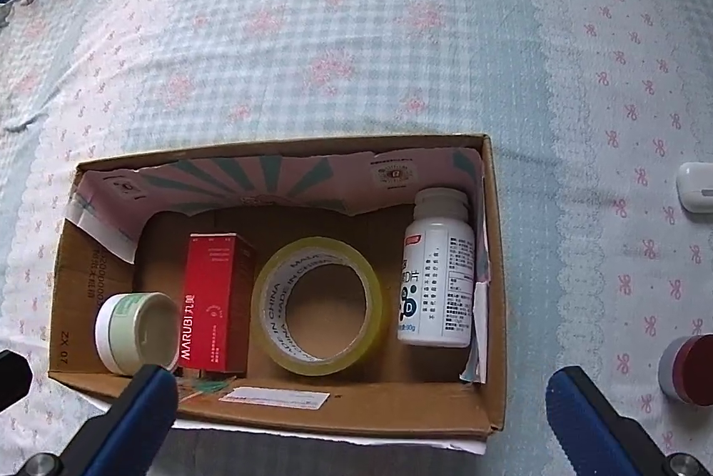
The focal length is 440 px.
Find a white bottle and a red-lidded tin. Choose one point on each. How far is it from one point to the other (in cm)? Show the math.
White bottle: pixel (438, 269), depth ≈ 27.7 cm
Red-lidded tin: pixel (696, 365), depth ≈ 23.3 cm
Difference across the image ≈ 20.0 cm
Depth difference = 27.7 - 23.3 = 4.4 cm
Straight-line distance = √(difference across the image² + depth difference²) = √(20.0² + 4.4²) = 20.5 cm
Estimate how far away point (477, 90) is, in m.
0.35
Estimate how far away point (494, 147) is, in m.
0.34
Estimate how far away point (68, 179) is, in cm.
42.7
